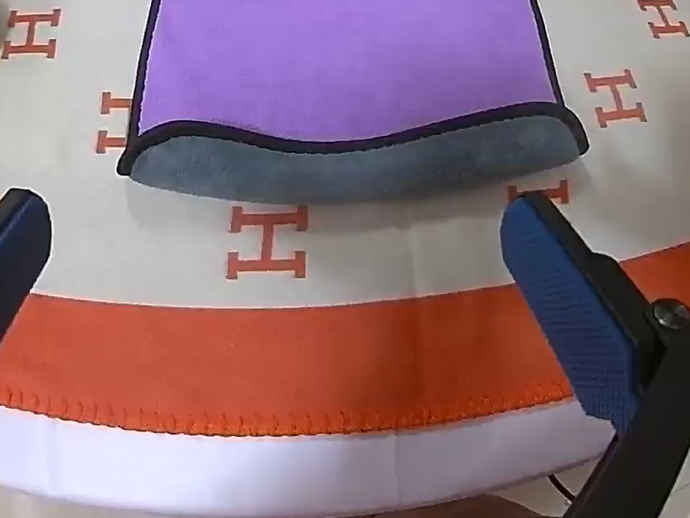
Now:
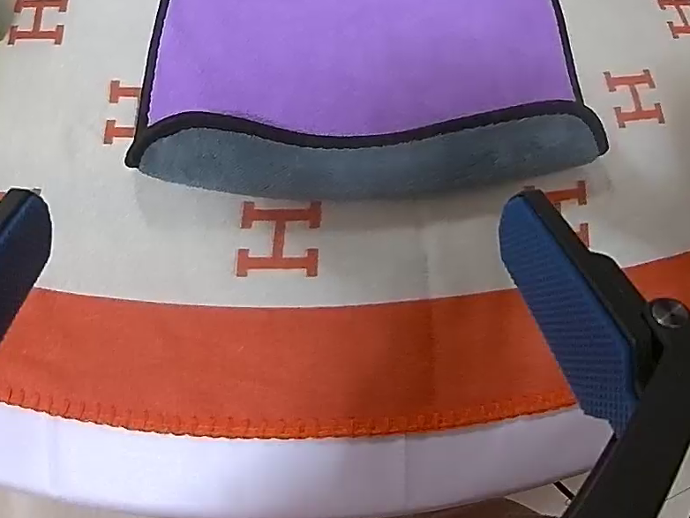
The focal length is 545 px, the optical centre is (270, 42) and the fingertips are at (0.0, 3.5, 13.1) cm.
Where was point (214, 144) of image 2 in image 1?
[203, 151]
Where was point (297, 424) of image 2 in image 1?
[289, 421]
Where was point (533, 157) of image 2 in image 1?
[515, 157]
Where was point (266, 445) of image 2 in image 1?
[260, 442]
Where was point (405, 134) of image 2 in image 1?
[389, 138]
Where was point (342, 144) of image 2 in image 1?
[327, 149]
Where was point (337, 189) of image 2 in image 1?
[324, 192]
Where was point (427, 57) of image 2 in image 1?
[409, 62]
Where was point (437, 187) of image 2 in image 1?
[421, 188]
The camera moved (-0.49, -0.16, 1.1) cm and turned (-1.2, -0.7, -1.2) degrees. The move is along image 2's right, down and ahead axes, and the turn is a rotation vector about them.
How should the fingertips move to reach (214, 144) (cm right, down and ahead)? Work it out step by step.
Same point in image 1: (203, 151)
Lens distortion: small
Corrected for the turn = (203, 151) rotated by (1.2, 0.7, 1.2) degrees = (208, 138)
Shift in x = 208 - 214 = -6 px, too small to triangulate
Depth by eye: about 29.5 cm
Right of the camera = (x - centre x) * depth / focal length = (214 - 270) * 29.5 / 545 = -3.0 cm
Down from the camera = (y - centre y) * depth / focal length = (144 - 42) * 29.5 / 545 = 5.5 cm
Offset = (right, down, depth) - fingertips = (-3.0, 5.5, 29.5) - (0.0, 3.5, 13.1) = (-3.0, 2.0, 16.4) cm
If I closed now, would that point be between the fingertips? no
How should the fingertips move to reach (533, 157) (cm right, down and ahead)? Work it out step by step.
Same point in image 1: (515, 157)
Lens distortion: too large to triangulate
Depth by eye: about 29.1 cm
Right of the camera: about 15.6 cm
Down from the camera: about 6.8 cm
Offset = (right, down, depth) - fingertips = (15.6, 6.8, 29.1) - (0.0, 3.5, 13.1) = (15.6, 3.3, 16.0) cm
If I closed now, would that point be between the fingertips? no
